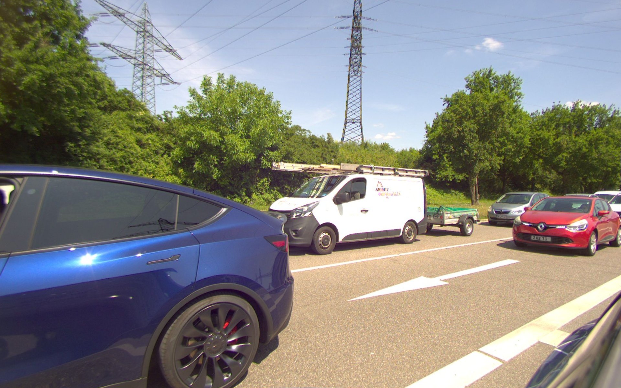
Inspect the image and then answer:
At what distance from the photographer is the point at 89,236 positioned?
3130 millimetres

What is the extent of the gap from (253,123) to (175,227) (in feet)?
57.9

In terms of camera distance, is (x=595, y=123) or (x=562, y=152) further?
(x=595, y=123)

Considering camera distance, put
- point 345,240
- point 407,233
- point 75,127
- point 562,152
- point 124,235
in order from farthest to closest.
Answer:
point 562,152
point 75,127
point 407,233
point 345,240
point 124,235

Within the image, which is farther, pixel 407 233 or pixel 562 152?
pixel 562 152

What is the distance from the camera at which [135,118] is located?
800 inches

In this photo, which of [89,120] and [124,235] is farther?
[89,120]

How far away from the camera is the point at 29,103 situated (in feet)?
45.6

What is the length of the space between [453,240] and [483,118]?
14.7 m

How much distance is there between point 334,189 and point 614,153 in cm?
3580

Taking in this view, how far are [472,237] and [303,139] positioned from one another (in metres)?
16.8

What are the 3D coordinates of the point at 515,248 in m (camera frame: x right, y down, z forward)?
(5.47, 1.46, 8.40)

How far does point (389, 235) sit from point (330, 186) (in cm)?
212

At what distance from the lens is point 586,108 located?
3031 cm

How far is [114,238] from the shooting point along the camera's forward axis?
11.0ft

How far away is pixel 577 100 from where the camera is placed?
1310 inches

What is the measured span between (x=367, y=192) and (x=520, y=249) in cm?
426

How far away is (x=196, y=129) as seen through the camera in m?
18.6

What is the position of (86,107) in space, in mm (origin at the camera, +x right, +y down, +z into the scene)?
(-11760, -4260, 17137)

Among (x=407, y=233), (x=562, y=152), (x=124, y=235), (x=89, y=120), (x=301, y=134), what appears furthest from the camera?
(x=562, y=152)

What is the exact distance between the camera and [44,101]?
15.1m

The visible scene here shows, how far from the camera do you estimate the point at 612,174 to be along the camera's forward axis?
1512 inches

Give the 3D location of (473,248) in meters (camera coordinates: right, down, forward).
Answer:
(4.41, 1.47, 8.44)
